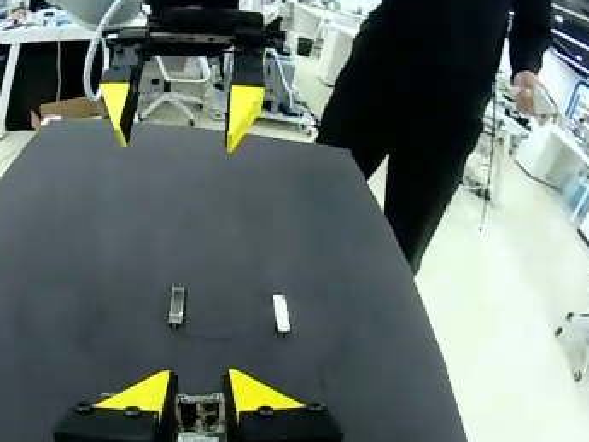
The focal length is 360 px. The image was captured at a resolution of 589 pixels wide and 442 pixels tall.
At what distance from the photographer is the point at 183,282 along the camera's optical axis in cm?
41.5

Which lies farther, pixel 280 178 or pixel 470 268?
pixel 470 268

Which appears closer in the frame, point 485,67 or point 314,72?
point 485,67

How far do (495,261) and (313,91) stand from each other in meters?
2.376

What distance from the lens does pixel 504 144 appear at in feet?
8.640

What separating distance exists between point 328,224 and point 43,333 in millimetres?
433

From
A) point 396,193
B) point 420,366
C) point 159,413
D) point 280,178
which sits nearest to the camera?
point 159,413

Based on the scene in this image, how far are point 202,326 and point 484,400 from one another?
1498 mm

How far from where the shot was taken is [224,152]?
668 mm

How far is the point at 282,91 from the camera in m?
2.512

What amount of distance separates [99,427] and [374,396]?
14.09 inches

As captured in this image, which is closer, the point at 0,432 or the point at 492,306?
the point at 0,432

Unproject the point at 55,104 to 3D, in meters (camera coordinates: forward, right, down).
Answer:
(1.751, -1.391, -0.742)

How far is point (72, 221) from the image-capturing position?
0.439 metres

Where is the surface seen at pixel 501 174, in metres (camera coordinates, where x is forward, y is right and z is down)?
(2.752, 1.817, -0.414)

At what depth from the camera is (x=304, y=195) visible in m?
0.623

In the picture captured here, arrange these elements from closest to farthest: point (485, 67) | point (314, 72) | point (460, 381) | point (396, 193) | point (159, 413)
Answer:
point (159, 413)
point (485, 67)
point (396, 193)
point (460, 381)
point (314, 72)

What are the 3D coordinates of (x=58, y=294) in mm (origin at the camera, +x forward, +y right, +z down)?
(347, -269, 84)

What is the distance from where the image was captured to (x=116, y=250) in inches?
16.66

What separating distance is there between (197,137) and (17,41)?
6.300ft

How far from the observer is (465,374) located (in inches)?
54.67

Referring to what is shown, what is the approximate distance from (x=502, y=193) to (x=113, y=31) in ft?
11.796

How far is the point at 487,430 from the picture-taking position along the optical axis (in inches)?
46.65
